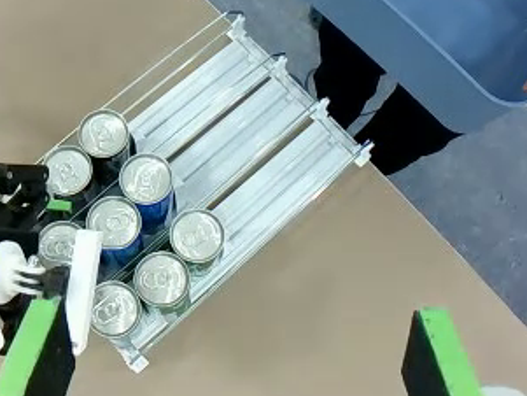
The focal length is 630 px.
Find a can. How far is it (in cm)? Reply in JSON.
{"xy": [161, 277], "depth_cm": 56.4}
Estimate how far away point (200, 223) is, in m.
0.59
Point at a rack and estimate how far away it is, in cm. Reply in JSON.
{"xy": [251, 146], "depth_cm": 75.9}
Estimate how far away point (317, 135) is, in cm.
77.0
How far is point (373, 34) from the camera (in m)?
0.52
